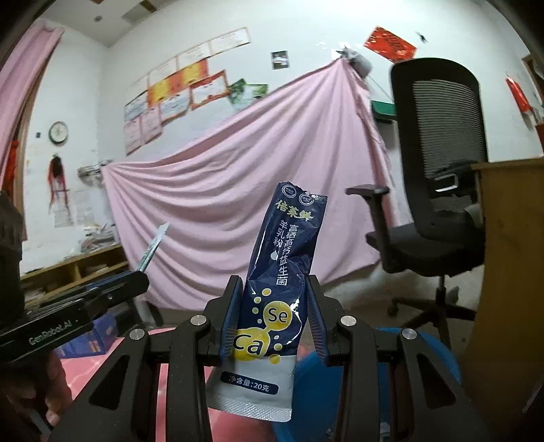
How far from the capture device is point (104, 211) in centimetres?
131.5

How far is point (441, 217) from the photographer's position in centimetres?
37.6

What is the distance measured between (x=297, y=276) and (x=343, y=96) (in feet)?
3.74

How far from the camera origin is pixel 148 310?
1338 millimetres

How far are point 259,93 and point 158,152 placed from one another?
73.6 cm

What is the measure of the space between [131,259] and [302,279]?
1.41m

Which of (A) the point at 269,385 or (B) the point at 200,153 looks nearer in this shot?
(A) the point at 269,385

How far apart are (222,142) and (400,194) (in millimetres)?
982

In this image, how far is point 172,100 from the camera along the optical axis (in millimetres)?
1101

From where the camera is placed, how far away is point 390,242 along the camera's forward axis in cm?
53.6

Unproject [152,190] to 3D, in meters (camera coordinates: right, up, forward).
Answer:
(-0.722, 0.223, 1.128)

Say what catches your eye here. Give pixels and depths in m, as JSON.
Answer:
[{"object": "blue bin", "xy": [318, 391], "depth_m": 0.274}, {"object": "dark blue sachet", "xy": [286, 272], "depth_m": 0.114}]

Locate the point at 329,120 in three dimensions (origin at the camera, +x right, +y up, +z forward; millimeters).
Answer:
(306, 546, 945)

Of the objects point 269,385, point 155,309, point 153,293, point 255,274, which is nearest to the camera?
point 269,385

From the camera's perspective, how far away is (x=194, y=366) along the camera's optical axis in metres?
0.05

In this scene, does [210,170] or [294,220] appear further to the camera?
[210,170]

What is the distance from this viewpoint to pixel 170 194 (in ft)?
3.64

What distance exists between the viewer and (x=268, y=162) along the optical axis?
39.98 inches
